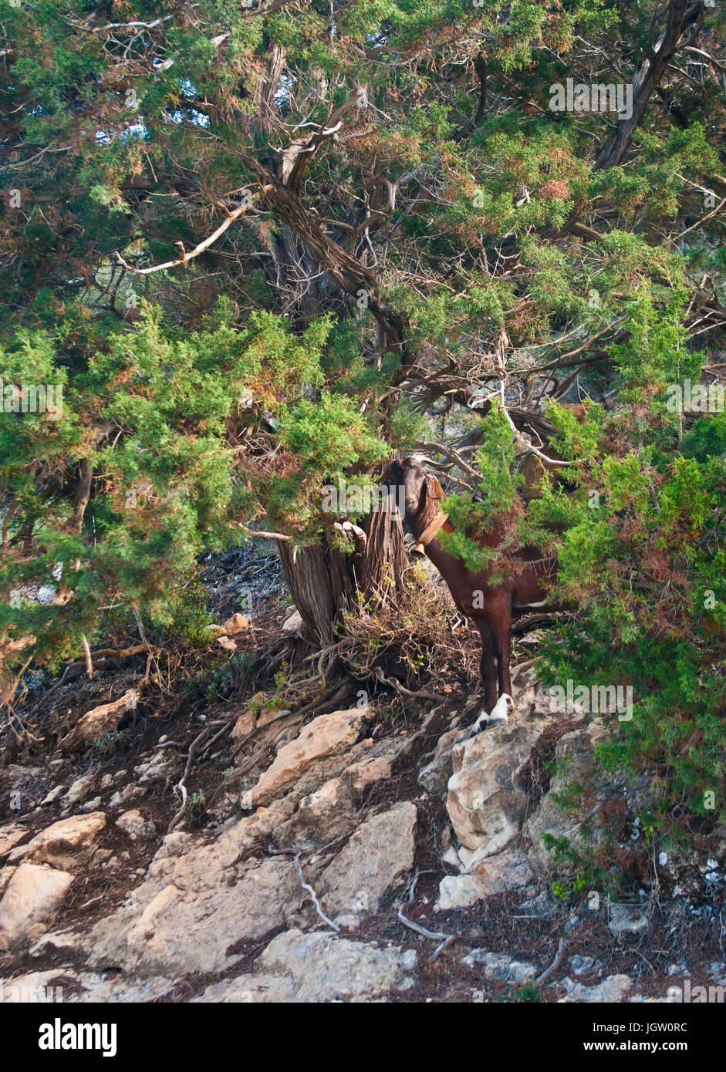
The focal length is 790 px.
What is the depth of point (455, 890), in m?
5.250
